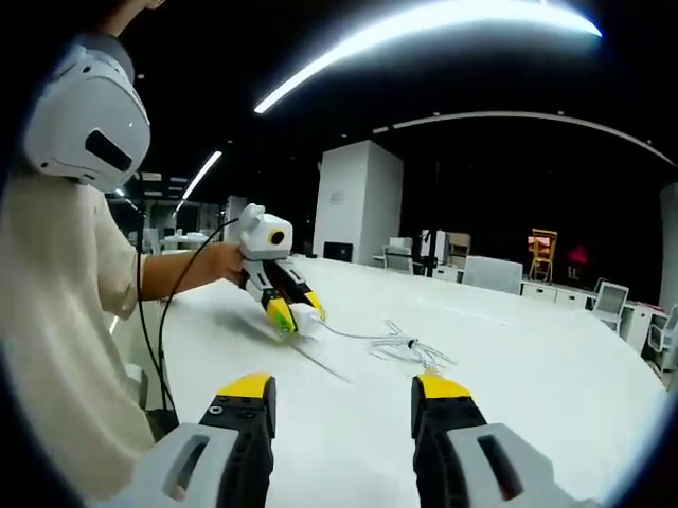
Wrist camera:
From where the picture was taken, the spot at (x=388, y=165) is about eleven feet away.
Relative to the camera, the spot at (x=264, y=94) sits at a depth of seven feet.
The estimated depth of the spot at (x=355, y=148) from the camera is ten feet.
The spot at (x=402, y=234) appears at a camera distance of twelve feet.
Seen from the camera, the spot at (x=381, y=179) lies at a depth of ten feet.
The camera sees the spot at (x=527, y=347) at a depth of one foot.
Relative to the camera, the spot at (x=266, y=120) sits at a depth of nine feet.
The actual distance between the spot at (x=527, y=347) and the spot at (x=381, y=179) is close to eleven feet.
